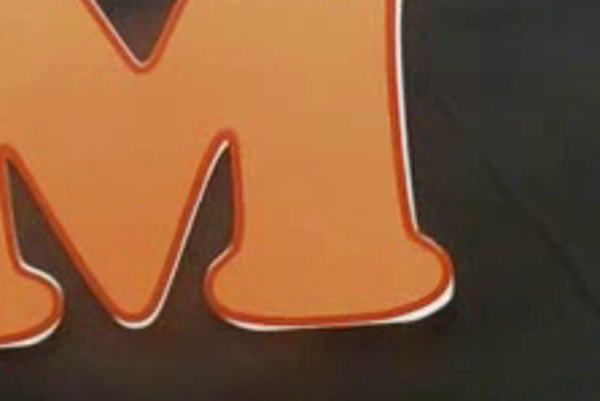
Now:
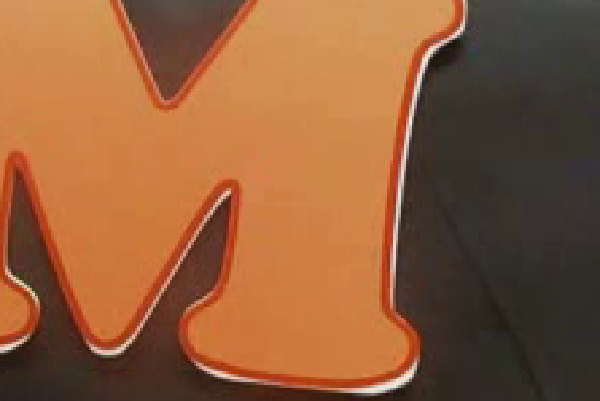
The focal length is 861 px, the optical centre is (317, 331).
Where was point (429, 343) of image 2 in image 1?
[462, 259]
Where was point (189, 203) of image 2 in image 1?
[188, 161]
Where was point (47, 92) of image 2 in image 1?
[20, 79]
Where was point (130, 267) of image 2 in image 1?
[142, 236]
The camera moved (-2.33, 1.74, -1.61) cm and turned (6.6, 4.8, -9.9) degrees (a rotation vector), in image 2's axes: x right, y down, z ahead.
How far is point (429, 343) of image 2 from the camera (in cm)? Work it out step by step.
In image 1: (462, 259)
Lens distortion: too large to triangulate
Depth ≈ 54.4 cm
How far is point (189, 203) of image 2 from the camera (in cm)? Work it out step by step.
In image 1: (188, 161)
Lens distortion: too large to triangulate
Depth ≈ 51.3 cm
